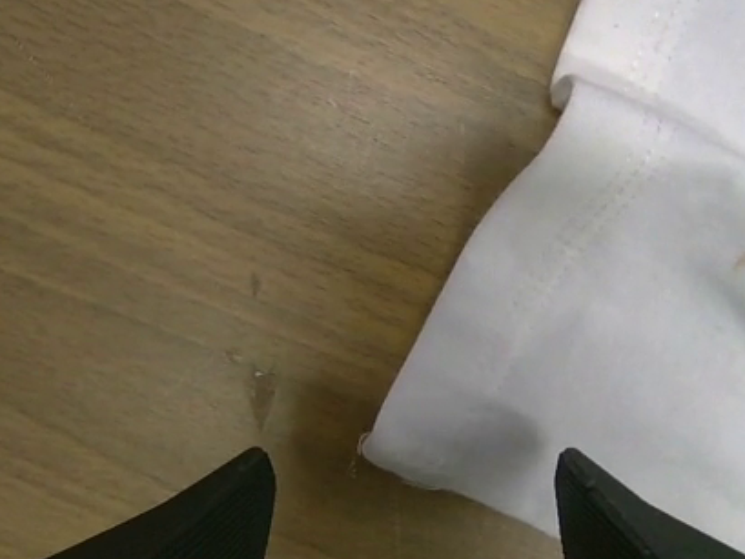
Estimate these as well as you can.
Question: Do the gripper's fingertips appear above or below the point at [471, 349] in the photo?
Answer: below

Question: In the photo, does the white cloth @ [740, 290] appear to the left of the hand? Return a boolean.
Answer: false

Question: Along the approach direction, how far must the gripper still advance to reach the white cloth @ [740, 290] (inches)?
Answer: 1.3 in

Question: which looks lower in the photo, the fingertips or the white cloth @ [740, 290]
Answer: the fingertips

